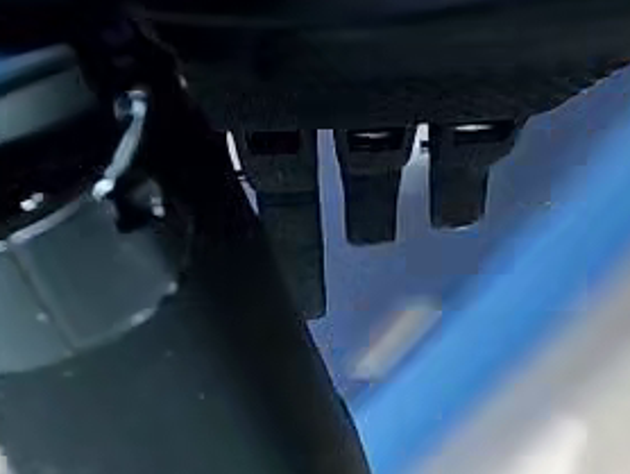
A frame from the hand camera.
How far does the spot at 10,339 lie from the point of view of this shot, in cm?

Around 5.5 centimeters.

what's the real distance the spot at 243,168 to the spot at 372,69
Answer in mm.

About 49 millimeters.

